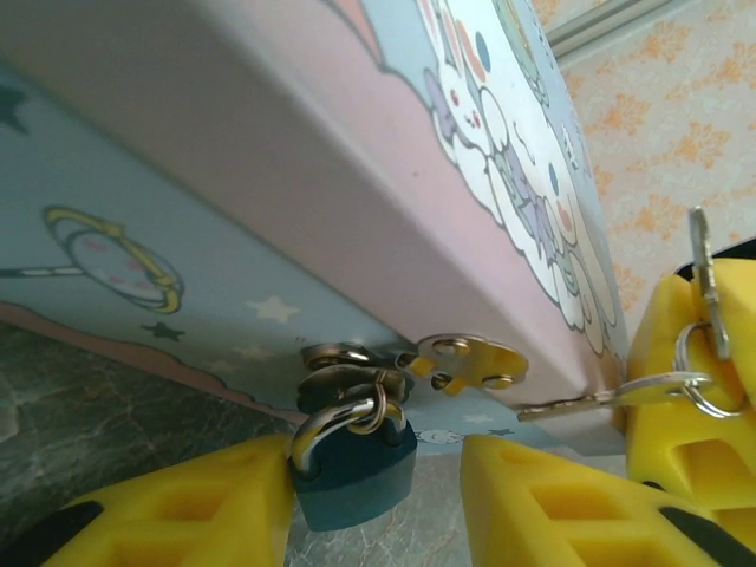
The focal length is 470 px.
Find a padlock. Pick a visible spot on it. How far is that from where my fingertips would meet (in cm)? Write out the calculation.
Where the fingertips would meet: at (378, 456), depth ≈ 9.4 cm
Padlock: at (350, 477), depth ≈ 8.4 cm
Forward = object depth − fingertip depth = 8.4 − 9.4 = -1.0 cm
Right of the fingertips ≈ -0.5 cm
Down from the fingertips ≈ 0.1 cm
Straight-line distance = √(forward² + right² + down²) = √((-1.0)² + (-0.5)² + 0.1²) = 1.1 cm
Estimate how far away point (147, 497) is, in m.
0.067
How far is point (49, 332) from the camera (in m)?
0.078
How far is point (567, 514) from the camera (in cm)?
7.2
